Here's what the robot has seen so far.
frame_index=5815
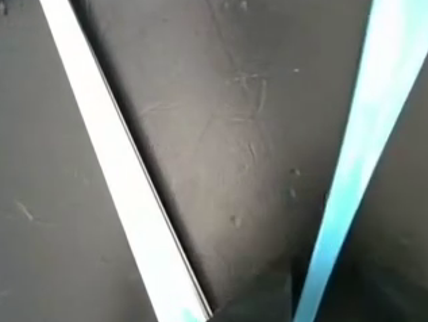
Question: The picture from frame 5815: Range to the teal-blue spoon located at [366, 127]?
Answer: 10.4cm.

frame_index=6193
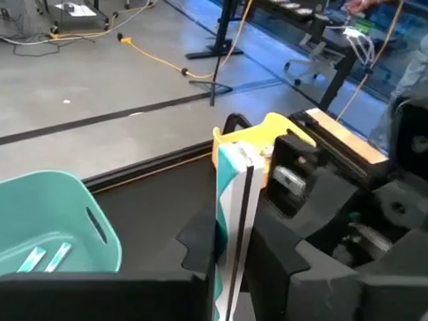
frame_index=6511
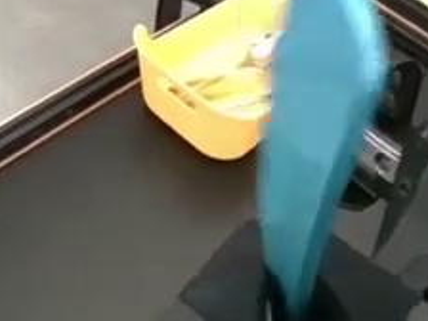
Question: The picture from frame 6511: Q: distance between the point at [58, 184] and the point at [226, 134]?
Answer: 14.8cm.

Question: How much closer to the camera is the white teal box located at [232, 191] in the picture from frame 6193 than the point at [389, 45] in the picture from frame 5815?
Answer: 3.0cm.

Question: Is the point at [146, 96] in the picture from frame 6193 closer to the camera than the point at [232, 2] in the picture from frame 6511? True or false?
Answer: False.

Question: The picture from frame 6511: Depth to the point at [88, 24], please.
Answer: 185.3cm.

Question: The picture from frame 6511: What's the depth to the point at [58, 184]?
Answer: 52.3cm.

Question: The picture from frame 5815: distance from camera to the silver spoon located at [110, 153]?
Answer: 11.7cm.

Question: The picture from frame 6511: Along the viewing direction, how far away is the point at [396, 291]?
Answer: 7.7cm.

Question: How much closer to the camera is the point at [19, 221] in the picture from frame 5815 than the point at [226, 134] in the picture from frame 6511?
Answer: 41.0cm.

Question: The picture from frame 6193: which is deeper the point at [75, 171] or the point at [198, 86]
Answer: The point at [198, 86].

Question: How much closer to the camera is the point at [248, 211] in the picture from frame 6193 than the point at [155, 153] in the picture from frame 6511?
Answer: 48.0cm.

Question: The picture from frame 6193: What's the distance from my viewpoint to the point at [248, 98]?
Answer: 257.3cm.

